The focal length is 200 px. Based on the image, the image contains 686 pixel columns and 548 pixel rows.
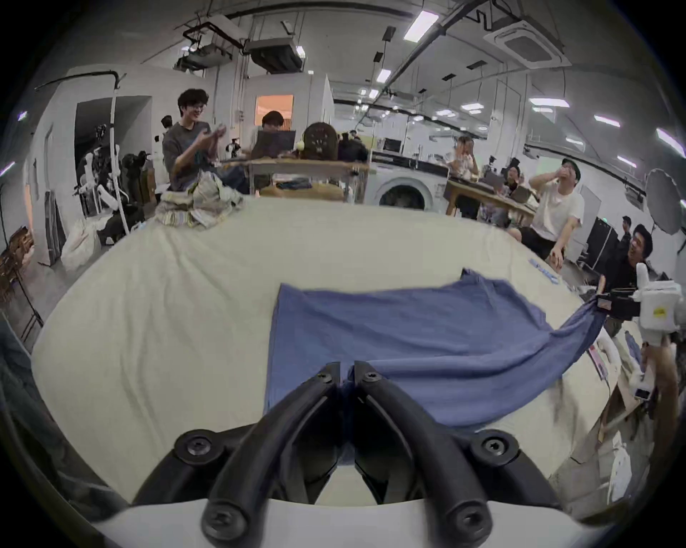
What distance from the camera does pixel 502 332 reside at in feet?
1.087

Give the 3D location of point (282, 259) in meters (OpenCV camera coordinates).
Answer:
(-0.141, -0.035, 0.459)

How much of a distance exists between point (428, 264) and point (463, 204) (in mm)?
2162

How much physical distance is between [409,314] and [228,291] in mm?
342

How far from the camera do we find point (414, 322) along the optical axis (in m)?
0.339

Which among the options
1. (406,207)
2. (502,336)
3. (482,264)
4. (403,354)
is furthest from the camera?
(406,207)

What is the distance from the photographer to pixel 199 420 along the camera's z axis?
6.41 inches

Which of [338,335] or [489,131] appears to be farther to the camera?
[489,131]

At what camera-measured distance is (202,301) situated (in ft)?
1.034

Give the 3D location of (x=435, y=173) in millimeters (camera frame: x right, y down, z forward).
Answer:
(638, -702, 1214)

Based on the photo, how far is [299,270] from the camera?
429mm

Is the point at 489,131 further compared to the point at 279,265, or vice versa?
the point at 489,131

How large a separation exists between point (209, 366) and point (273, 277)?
0.715ft

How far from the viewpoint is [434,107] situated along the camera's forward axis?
17.419 feet

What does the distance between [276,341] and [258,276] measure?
0.549 ft

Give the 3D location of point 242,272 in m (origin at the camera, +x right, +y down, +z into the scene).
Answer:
(-0.215, -0.005, 0.399)

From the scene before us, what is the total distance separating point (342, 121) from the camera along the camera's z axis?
5.734 meters

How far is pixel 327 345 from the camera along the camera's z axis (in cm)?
28.5

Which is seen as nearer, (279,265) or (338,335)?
(338,335)

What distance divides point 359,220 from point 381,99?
7594 mm

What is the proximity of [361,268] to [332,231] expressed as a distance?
214 mm

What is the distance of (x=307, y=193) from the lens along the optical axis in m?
1.571

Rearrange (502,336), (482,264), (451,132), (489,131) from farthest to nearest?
(451,132), (489,131), (482,264), (502,336)
